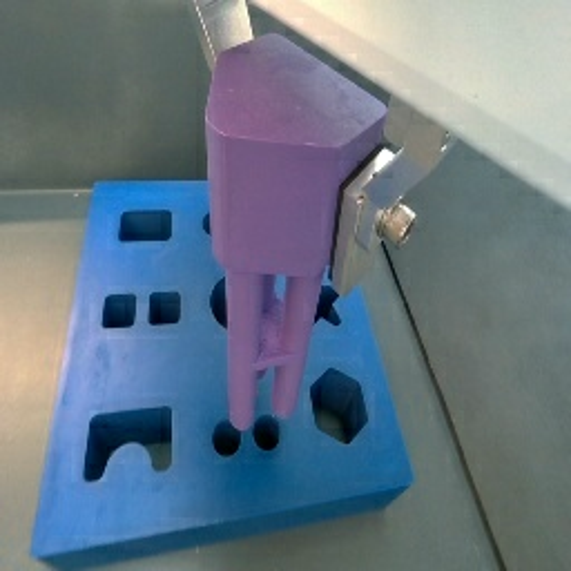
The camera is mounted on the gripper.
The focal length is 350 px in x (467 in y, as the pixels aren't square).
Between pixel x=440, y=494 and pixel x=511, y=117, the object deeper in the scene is pixel x=440, y=494.
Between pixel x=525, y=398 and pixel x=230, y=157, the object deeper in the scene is pixel x=525, y=398.
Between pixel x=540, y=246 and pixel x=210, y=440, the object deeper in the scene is pixel x=540, y=246.
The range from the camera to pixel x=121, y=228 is 302 mm.
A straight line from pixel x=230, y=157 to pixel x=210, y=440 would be 162 mm long.
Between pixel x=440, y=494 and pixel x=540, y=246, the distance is 178 mm.
